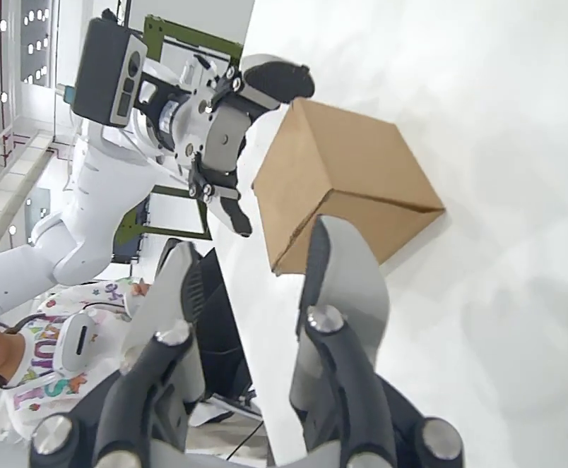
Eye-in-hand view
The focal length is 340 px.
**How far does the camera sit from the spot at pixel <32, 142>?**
About 5.751 m

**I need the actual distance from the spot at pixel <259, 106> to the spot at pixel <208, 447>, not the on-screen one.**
About 0.897 m

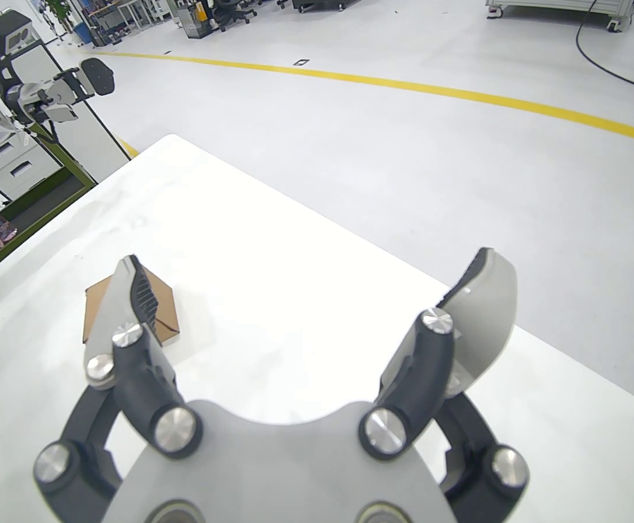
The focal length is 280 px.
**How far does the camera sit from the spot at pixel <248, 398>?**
About 0.322 m

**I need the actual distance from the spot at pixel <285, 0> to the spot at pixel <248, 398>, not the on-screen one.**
About 4.644 m

